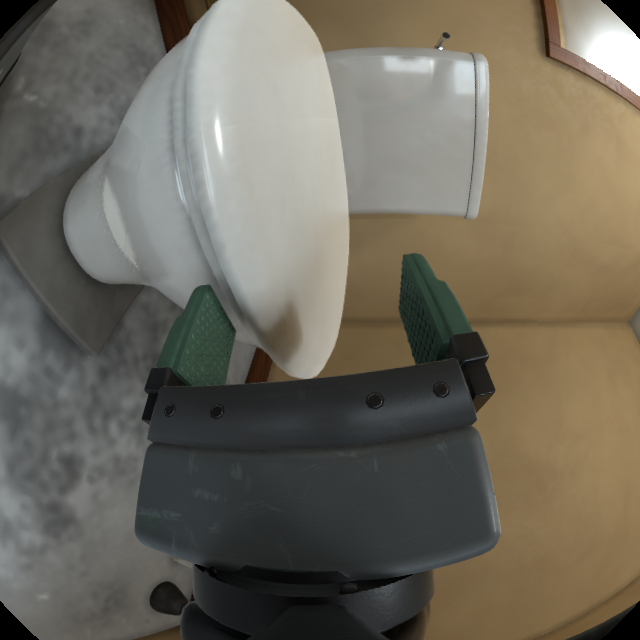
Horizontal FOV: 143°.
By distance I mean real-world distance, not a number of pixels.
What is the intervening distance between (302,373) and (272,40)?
0.242 metres

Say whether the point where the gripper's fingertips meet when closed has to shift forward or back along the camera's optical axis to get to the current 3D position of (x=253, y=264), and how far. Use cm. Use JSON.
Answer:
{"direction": "back", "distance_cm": 1.9}

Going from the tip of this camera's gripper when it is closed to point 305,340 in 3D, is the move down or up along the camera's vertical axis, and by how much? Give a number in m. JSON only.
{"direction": "down", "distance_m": 0.027}

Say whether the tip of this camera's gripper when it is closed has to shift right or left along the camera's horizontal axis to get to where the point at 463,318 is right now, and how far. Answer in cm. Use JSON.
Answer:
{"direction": "right", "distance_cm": 5.7}

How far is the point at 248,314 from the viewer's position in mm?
127

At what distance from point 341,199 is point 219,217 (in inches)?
12.31

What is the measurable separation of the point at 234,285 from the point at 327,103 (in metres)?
0.303

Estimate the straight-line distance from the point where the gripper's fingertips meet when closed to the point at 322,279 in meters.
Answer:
0.097

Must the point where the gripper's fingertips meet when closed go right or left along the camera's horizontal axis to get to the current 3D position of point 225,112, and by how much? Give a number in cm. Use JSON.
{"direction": "left", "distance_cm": 3.1}

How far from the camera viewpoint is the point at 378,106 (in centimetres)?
40.4

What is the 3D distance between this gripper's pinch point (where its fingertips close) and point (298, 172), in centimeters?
8.6

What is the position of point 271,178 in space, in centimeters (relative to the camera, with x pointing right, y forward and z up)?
(-2.4, 11.2, 7.0)

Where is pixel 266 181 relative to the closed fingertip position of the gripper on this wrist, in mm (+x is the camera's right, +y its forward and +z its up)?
(-20, -23, 54)

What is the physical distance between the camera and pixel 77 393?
34.1 centimetres

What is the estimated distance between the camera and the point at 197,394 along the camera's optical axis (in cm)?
7.0

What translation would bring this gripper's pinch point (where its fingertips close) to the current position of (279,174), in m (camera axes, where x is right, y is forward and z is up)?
(-0.016, -0.011, 0.065)

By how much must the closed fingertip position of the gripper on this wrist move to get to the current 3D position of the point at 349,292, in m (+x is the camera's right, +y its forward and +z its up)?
(0.134, 0.972, 0.107)

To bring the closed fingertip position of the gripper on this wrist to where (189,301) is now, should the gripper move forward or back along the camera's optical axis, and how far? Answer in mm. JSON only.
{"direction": "back", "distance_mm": 17}

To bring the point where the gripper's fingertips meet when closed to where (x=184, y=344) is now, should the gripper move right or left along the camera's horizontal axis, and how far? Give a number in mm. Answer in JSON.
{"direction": "left", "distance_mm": 50}

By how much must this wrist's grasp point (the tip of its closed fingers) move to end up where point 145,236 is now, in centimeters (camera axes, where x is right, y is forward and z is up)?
(-12.0, 1.8, 4.8)
